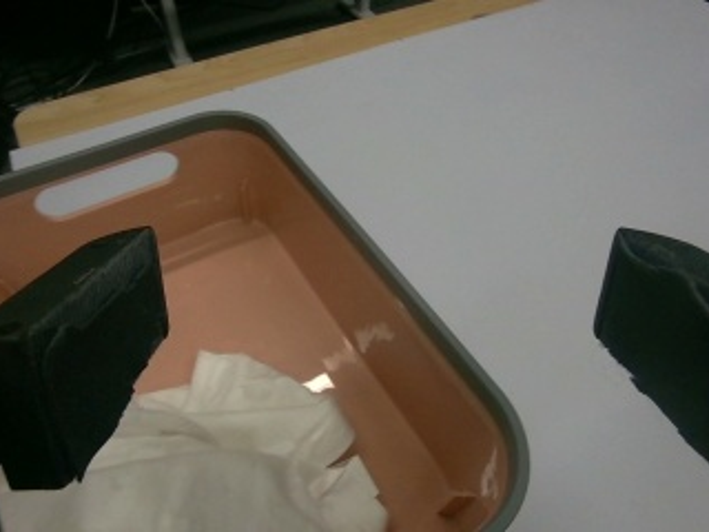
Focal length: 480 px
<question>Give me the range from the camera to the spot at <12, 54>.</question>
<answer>1.639 m</answer>
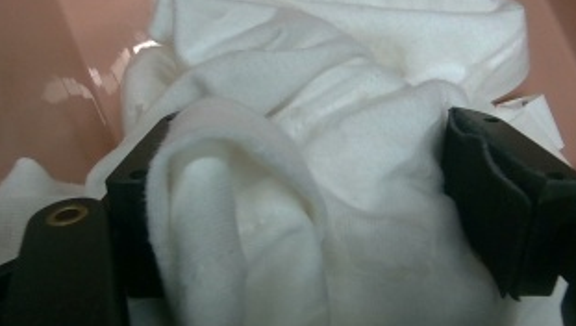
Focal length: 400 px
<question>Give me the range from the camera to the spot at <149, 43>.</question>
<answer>0.142 m</answer>
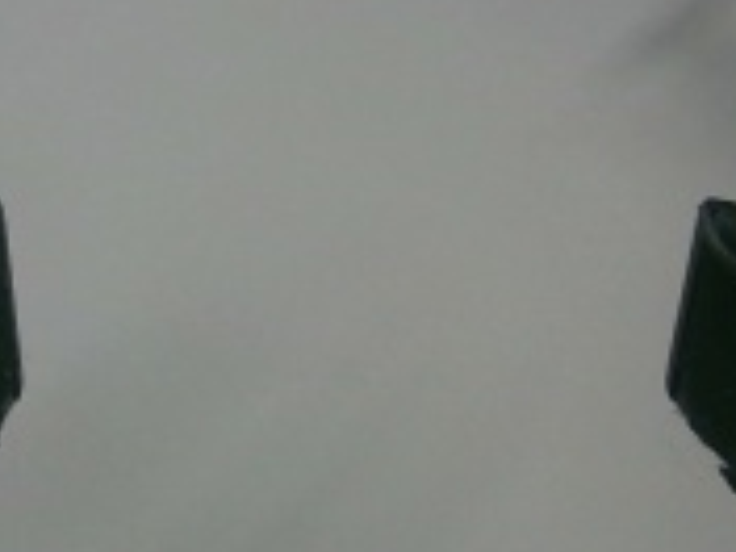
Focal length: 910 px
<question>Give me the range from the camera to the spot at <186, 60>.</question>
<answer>0.358 m</answer>
